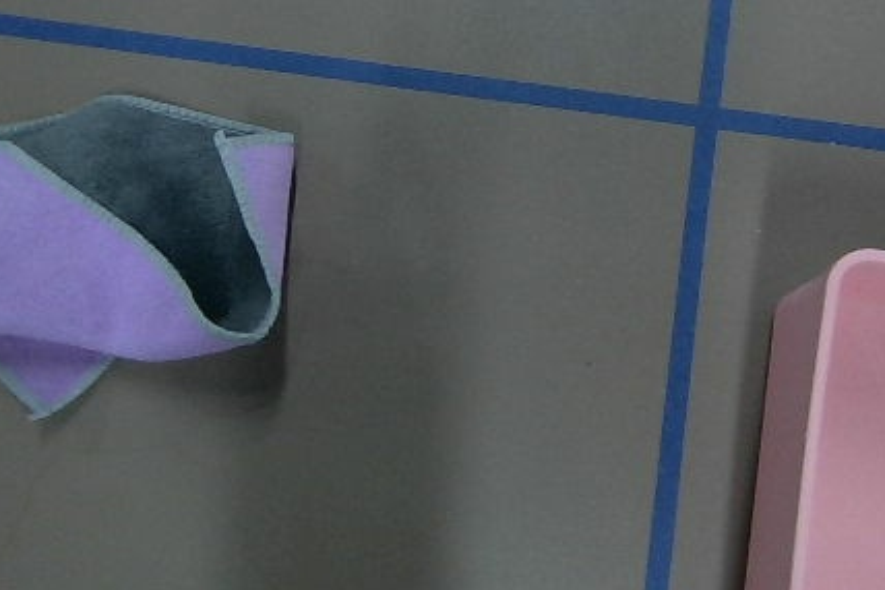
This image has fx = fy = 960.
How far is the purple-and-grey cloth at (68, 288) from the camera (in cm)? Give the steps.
Actual size ≈ 14.5 cm
Endpoints: (37, 415), (116, 96)
Size in the image = √((116 − 37)² + (415 − 96)²) = 329 px
Depth = focal length × actual size ÷ size in the image = 960 × 14.5 ÷ 329 = 42.3 cm
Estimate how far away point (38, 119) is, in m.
0.444
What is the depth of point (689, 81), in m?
0.442
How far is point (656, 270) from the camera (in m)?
0.429
